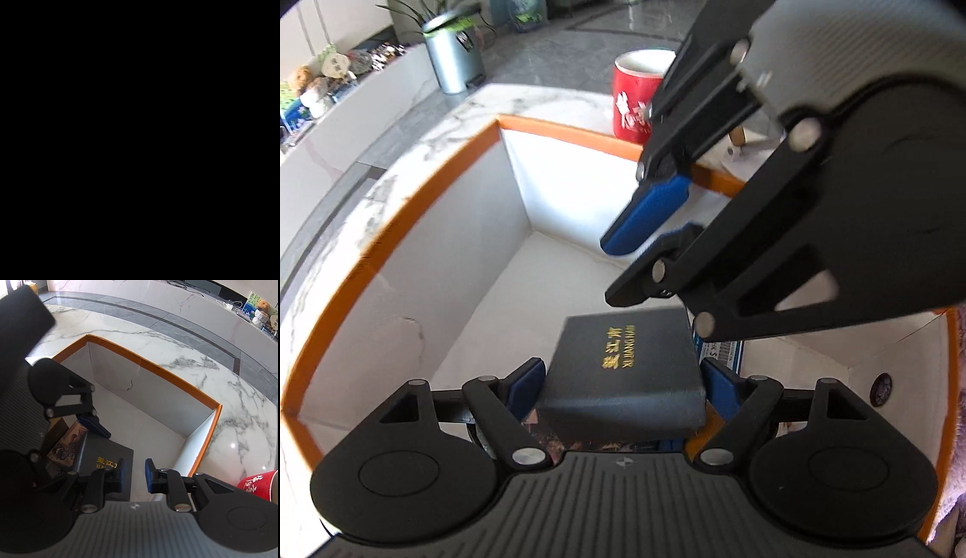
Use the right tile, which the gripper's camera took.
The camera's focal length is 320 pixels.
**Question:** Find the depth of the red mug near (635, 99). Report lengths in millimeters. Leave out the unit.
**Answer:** 260

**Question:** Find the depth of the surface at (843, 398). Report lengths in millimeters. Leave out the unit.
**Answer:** 73

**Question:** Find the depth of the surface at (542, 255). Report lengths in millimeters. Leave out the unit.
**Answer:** 231

